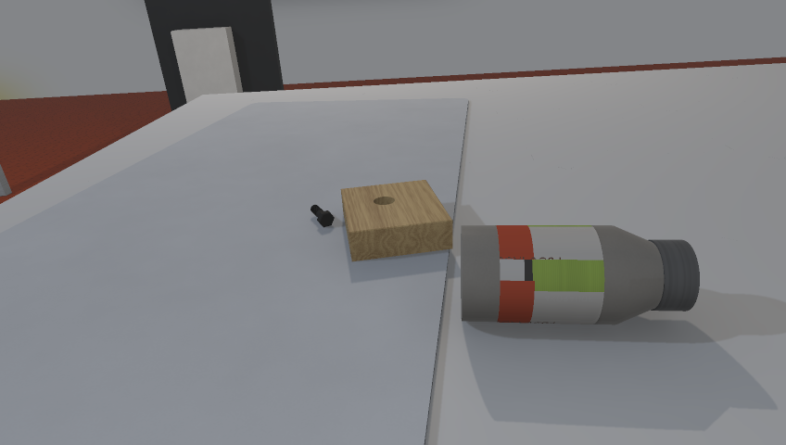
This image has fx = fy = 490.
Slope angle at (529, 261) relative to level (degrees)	46
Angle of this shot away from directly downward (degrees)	65
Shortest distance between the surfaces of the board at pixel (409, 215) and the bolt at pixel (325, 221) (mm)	6
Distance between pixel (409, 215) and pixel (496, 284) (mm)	92
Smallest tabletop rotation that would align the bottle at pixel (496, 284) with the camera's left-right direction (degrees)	6
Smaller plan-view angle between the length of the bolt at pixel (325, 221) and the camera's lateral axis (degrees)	61
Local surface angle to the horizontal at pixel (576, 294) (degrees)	81
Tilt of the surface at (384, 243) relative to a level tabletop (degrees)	90
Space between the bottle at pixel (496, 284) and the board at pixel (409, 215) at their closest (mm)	35
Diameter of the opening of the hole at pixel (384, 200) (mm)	13
